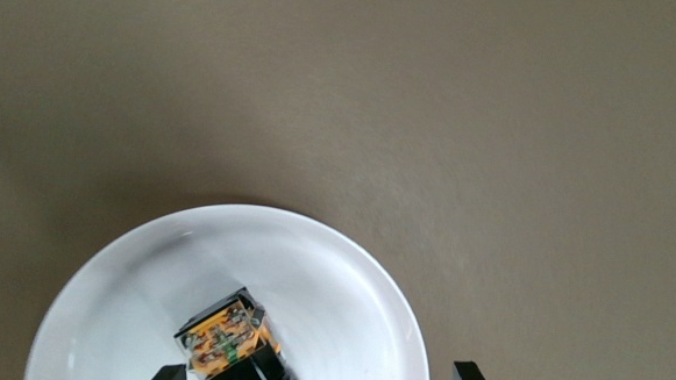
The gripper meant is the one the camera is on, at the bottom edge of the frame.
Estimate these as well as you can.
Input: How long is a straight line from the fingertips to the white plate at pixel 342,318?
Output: 6.2 cm
